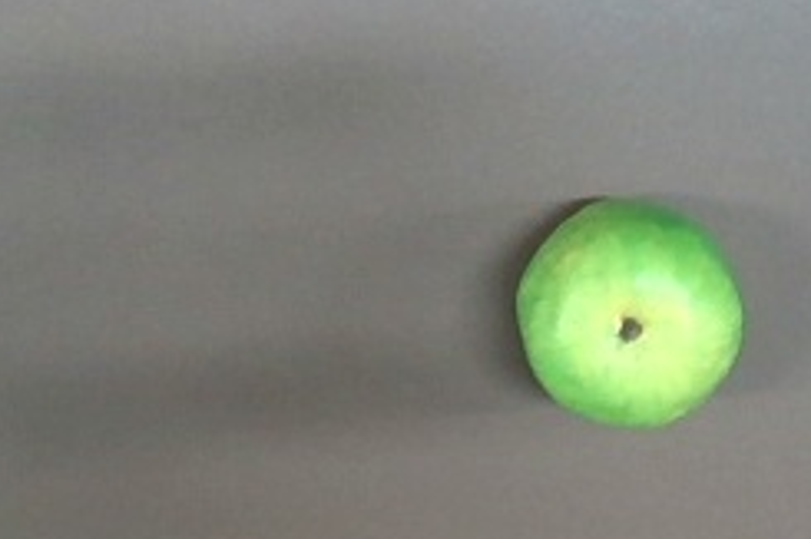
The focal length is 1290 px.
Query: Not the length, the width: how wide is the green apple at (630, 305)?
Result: 7.7 centimetres
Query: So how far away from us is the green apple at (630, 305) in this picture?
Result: 42.3 centimetres
